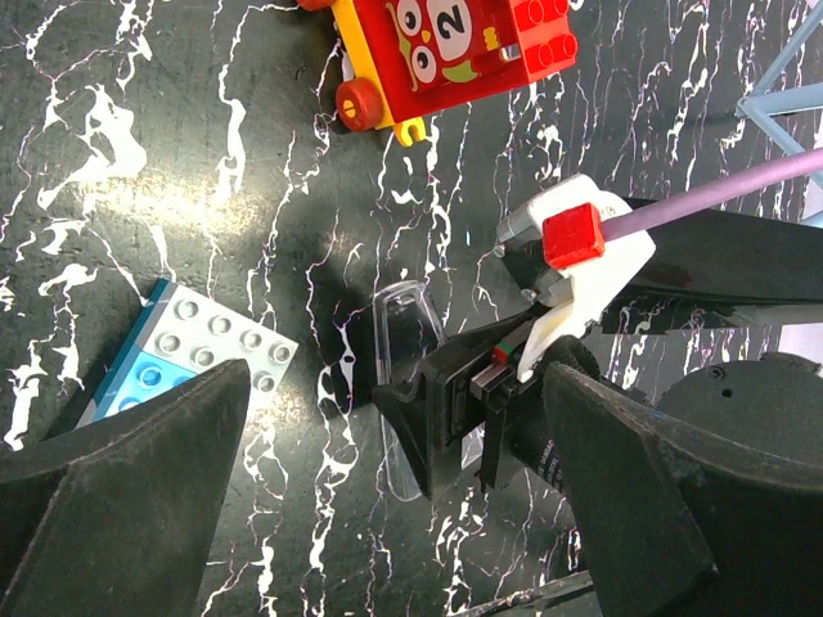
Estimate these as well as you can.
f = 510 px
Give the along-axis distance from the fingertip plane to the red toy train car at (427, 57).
roughly 17.1 centimetres
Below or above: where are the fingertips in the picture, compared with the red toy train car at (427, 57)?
below
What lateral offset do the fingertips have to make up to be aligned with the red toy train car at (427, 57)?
right: 1.4 centimetres
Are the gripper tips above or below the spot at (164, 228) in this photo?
below
